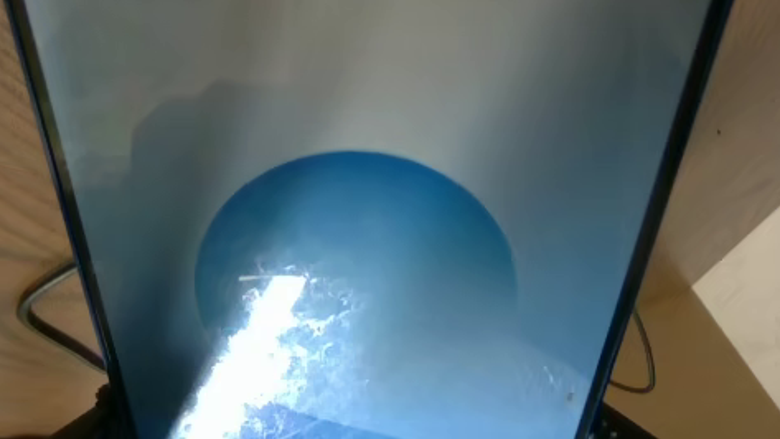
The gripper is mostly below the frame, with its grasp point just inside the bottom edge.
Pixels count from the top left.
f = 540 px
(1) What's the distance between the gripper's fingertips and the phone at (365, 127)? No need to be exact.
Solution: 2 inches.
